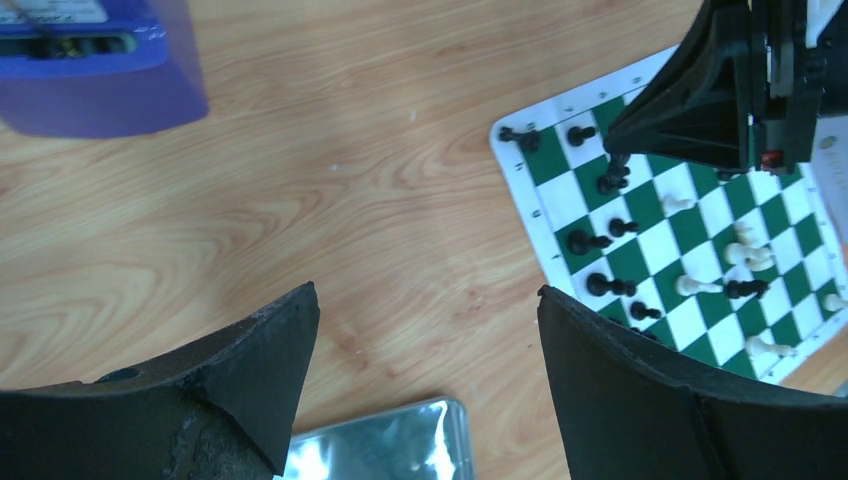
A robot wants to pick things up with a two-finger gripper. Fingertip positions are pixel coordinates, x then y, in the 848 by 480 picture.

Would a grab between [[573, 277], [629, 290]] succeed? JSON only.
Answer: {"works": true}

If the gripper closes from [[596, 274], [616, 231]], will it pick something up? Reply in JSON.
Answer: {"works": false, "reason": "finger_hits_object"}

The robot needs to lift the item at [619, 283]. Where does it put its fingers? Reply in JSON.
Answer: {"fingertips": [[590, 306], [611, 263]]}

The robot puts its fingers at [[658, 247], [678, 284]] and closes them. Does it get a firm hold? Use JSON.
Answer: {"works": false, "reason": "misses"}

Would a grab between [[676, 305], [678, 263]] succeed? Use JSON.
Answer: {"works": false, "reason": "slips"}

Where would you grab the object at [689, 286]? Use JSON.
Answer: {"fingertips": [[686, 305], [689, 264]]}

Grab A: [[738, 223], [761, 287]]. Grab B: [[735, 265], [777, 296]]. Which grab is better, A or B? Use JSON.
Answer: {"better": "A", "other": "slips"}

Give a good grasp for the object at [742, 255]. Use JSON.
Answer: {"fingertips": [[737, 234], [758, 280]]}

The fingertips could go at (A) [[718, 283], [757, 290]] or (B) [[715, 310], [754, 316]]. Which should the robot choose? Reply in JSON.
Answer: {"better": "A", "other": "misses"}

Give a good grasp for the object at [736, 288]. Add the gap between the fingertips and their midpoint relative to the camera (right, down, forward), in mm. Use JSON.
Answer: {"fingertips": [[726, 263], [749, 315]], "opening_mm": 57, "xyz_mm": [278, 41, 388]}

